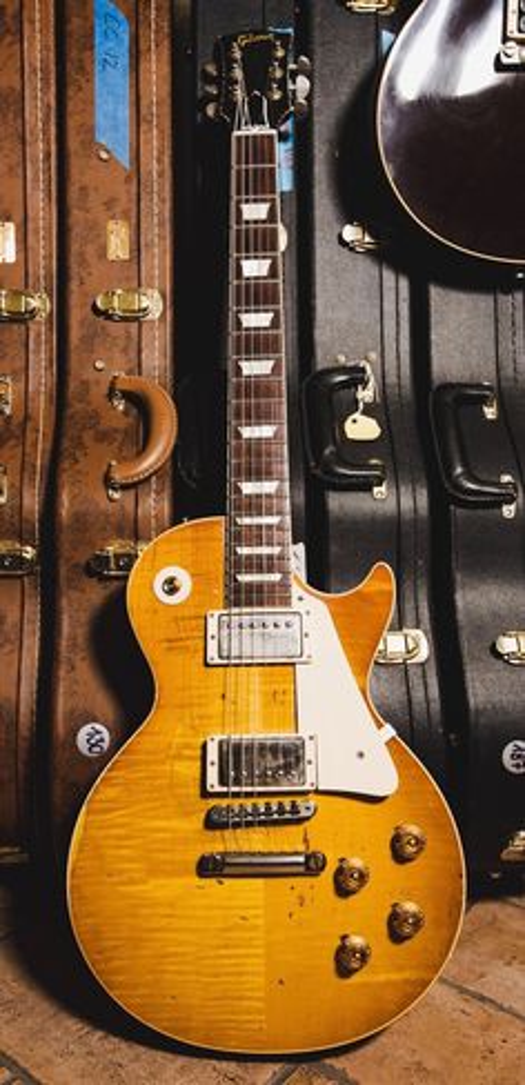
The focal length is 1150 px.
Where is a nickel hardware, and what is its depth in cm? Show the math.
Pixel: (261, 863)
Endpoints: (199, 865), (325, 863)
Span in the image = sqrt((325 - 199)^2 + (865 - 863)^2) = 126 px
Physical span ≈ 11.2 cm
Distance = focal length * physical span / span in the image = 1150 * 11.2 / 126 = 102.2 cm
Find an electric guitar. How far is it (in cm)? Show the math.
Pixel: (263, 732)
Endpoints: (245, 38), (272, 1052)
Span in the image = sqrt((272 - 245)^2 + (1052 - 38)^2) = 1014 px
Physical span ≈ 90.8 cm
Distance = focal length * physical span / span in the image = 1150 * 90.8 / 1014 = 103.0 cm
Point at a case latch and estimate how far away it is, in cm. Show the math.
Pixel: (130, 303)
Endpoints: (94, 303), (161, 303)
Span in the image = 161 - 94 = 67 px
Physical span ≈ 7.5 cm
Distance = focal length * physical span / span in the image = 1150 * 7.5 / 67 = 128.7 cm
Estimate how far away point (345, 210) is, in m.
1.311
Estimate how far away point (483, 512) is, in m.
1.255
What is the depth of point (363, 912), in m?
1.011
